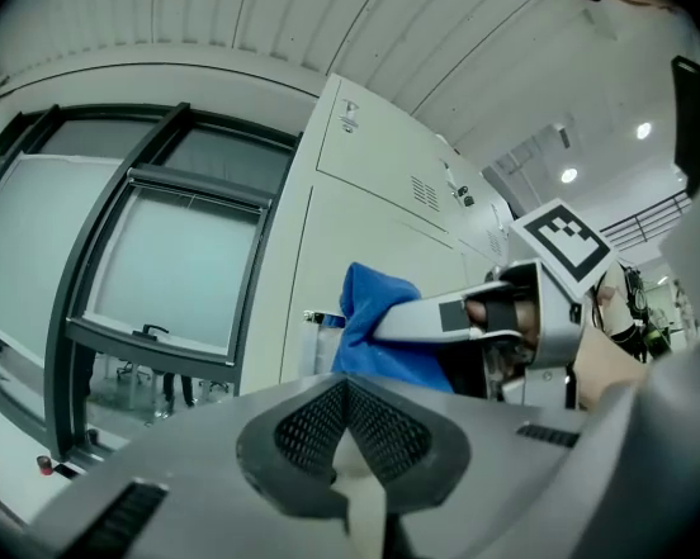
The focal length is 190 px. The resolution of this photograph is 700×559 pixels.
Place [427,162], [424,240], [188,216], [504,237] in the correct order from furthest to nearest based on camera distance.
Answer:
[188,216], [504,237], [427,162], [424,240]

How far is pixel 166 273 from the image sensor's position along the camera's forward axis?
2.179ft

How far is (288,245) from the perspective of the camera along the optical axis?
0.178m

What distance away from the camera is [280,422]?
58mm

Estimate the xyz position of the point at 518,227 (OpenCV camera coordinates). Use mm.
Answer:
(113, -35, 103)

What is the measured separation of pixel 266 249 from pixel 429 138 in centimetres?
58.6

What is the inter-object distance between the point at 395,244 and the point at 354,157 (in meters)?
0.154

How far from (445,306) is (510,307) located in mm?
45

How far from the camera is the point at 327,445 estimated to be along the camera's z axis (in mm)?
82

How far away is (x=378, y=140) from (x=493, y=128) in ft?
5.360

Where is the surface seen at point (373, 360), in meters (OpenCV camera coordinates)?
(0.017, 0.060, 0.134)

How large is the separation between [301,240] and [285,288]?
0.174ft

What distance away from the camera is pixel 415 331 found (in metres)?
0.124

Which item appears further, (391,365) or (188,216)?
(188,216)

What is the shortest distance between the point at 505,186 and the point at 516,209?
88.5 centimetres

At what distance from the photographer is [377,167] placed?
0.287 m

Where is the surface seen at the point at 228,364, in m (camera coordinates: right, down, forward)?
(-0.486, 0.346, 0.657)

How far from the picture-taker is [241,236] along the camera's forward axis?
0.886 metres

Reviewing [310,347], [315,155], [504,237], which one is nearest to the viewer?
[310,347]

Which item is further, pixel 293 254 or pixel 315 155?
pixel 315 155

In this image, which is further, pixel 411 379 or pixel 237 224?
pixel 237 224

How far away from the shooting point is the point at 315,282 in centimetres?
18.1

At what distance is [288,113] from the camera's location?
1.037 metres
